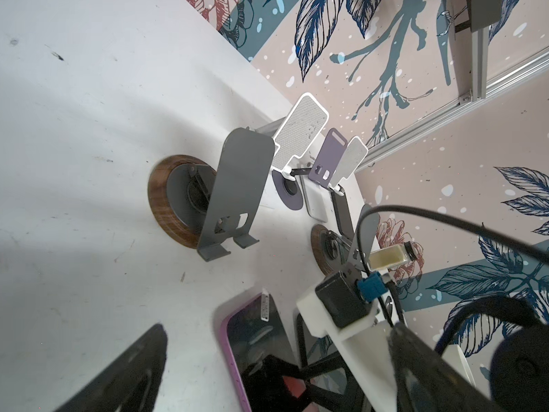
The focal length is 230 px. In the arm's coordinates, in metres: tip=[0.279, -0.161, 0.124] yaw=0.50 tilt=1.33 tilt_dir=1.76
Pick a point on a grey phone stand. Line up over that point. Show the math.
Grey phone stand: at (234, 185)
Spot straight below the gripper: (143, 363)
Error right in the image ≈ 0.003 m
Error up in the image ≈ 0.111 m
Image right, in the arm's axes = (cos(yaw), sin(yaw)) = (cos(0.50), sin(0.50)) = (0.878, 0.479)
Image up, in the arm's axes = (-sin(yaw), cos(yaw)) = (-0.479, 0.878)
Move = error right * image right + error up * image up = 0.003 * (0.878, 0.479) + 0.111 * (-0.479, 0.878) = (-0.051, 0.099) m
New position = tip + move = (0.279, -0.161) + (-0.051, 0.099) = (0.228, -0.062) m
Length of the move = sqrt((-0.051)^2 + 0.099^2) = 0.111 m
Already lined up (within 0.02 m)? 0.111 >= 0.02, so no
